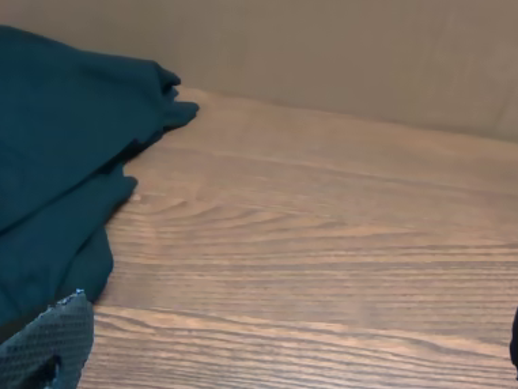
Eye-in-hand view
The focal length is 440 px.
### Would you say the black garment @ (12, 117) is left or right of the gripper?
Left!

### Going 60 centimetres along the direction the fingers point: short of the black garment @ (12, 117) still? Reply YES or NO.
NO

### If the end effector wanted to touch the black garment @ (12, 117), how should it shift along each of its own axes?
26.2 centimetres left, 6.7 centimetres down, 29.6 centimetres forward

